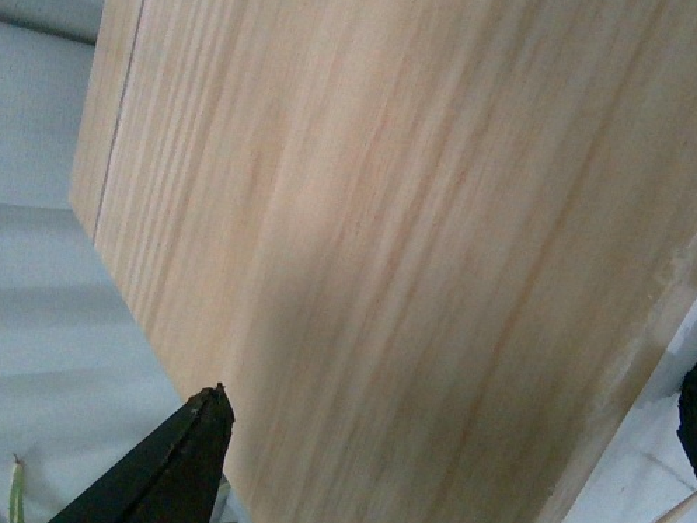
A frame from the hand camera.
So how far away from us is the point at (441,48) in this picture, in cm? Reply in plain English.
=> About 9.5 cm from the camera.
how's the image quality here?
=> It's a bit soft and grainy, with a soft shadow across the wood.
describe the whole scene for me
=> A light-coloured wooden board with streaky grain fills most of the view, tilted diagonally. A pale grey surface with ridges or folds is on the left, and a whitish area shows at the lower right. Black gripper tips poke in at the bottom left and right edge.
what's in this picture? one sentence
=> A close-up of a pale wooden board with visible grain, with dark gripper fingertips at the lower edges and a pale grey ribbed surface on the left.
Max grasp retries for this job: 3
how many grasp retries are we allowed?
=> 3 retries
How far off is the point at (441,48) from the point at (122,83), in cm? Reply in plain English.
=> It's about 16.6 cm.
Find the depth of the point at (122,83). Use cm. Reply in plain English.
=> I'd estimate 22.1 cm.
